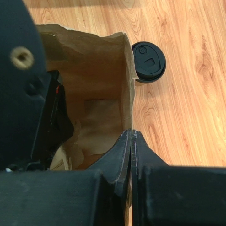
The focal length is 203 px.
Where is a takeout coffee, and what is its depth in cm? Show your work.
Location: (149, 62)
Edges: (146, 41), (153, 82)
Size in the image = √((153 - 146)² + (82 - 41)²) = 42 px
Real size ≈ 8.4 cm
Depth = focal length × real size / size in the image = 203 × 8.4 / 42 = 40.6 cm
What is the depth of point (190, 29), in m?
0.568
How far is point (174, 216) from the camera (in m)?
0.030
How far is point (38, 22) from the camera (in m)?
0.473
